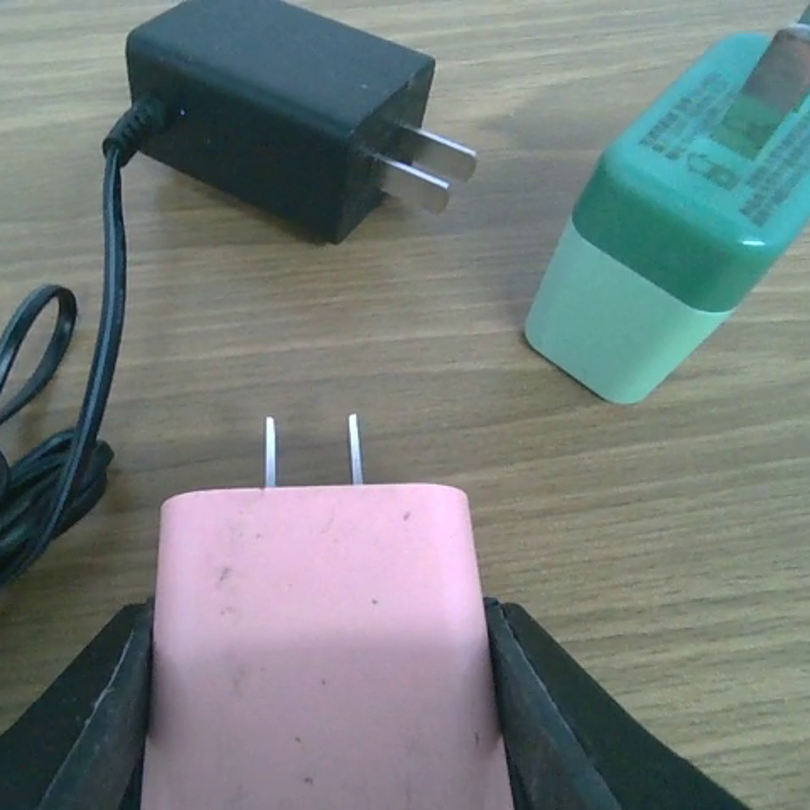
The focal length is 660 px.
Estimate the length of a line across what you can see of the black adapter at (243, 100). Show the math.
True size ≈ 7.2 cm
Edges: (125, 56), (459, 182)
Size in the image = √((459 − 125)² + (182 − 56)²) = 357 px
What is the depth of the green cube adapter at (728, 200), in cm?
8.7
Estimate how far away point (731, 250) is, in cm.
8.2
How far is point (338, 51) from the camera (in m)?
0.121
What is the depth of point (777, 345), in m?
0.126
